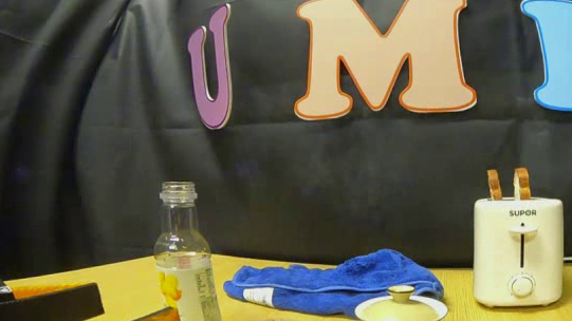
How do pixel column 549, row 45 and pixel column 367, row 2 compare, which is closer to the camera?
A) pixel column 549, row 45
B) pixel column 367, row 2
A

Pixel column 363, row 143 closer than pixel column 524, row 240?
A) Yes
B) No
B

Which object, pixel column 528, row 94 or pixel column 137, row 203, has more distance to the camera?
A) pixel column 137, row 203
B) pixel column 528, row 94
A

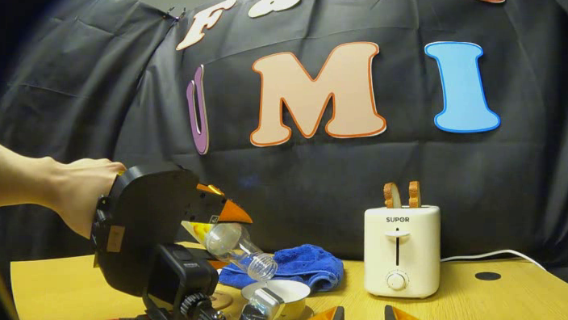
How do pixel column 390, row 254 and pixel column 436, row 58 compare, which is closer to the camera?
A) pixel column 390, row 254
B) pixel column 436, row 58
A

Pixel column 305, row 199 closer than pixel column 205, row 88?
A) Yes
B) No
A

Which object, pixel column 558, row 289 or pixel column 550, row 39, has more distance to the camera?
A) pixel column 558, row 289
B) pixel column 550, row 39
B

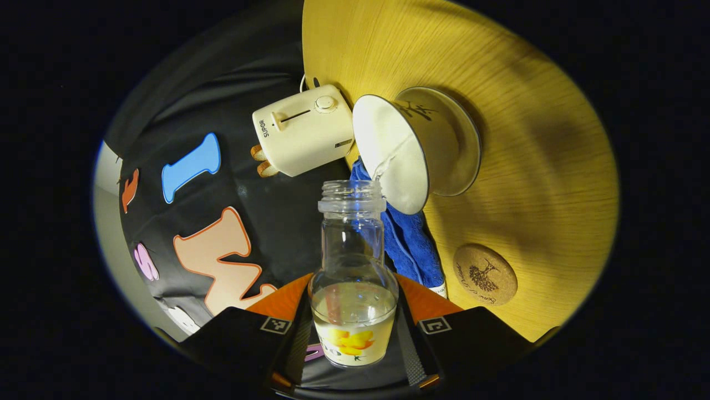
How do pixel column 350, row 73 and pixel column 262, row 191 compare, which is closer to the camera?
A) pixel column 262, row 191
B) pixel column 350, row 73
B

Pixel column 292, row 289 closer than pixel column 291, row 158?
A) Yes
B) No
A

Which object, pixel column 498, row 186 or pixel column 450, row 280, has more distance to the camera?
A) pixel column 498, row 186
B) pixel column 450, row 280
B

